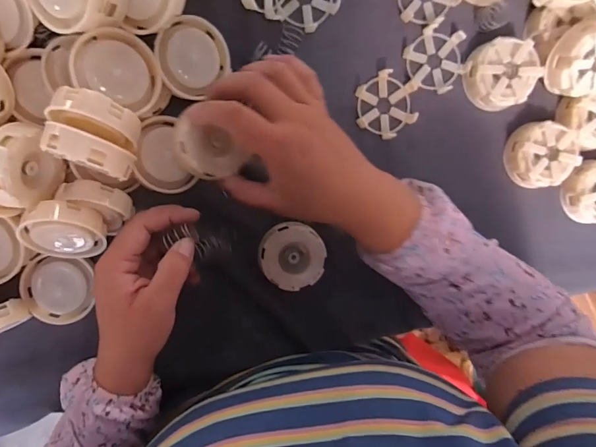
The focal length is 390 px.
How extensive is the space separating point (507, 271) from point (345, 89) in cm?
22.3

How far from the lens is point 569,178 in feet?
1.460

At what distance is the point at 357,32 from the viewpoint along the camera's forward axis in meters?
0.392

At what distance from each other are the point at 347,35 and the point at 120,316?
1.104ft

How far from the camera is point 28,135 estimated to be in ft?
0.908

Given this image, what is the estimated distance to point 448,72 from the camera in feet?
1.357

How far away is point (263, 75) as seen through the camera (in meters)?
0.286

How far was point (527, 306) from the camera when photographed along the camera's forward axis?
1.127ft

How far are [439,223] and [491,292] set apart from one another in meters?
0.077

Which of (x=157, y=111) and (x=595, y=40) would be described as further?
(x=595, y=40)

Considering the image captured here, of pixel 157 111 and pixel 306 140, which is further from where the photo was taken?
pixel 157 111

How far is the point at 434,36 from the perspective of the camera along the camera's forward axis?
41.1 cm

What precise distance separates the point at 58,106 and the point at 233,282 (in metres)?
0.225

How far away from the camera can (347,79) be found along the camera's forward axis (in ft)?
1.291

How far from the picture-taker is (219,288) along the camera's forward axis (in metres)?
0.399

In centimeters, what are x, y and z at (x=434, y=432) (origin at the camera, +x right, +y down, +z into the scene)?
(9.7, 15.0, 28.8)

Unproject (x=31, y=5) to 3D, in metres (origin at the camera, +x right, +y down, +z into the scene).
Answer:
(-0.201, -0.164, 0.271)

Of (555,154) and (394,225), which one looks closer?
(394,225)

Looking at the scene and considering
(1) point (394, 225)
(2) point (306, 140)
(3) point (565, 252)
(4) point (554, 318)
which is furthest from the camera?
(3) point (565, 252)

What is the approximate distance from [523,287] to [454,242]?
7.5 cm

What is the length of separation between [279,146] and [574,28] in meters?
0.318

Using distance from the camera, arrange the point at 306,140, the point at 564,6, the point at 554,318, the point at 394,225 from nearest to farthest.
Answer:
the point at 306,140, the point at 394,225, the point at 554,318, the point at 564,6

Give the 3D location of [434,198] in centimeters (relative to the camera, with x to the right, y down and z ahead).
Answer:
(11.1, -2.1, 33.4)
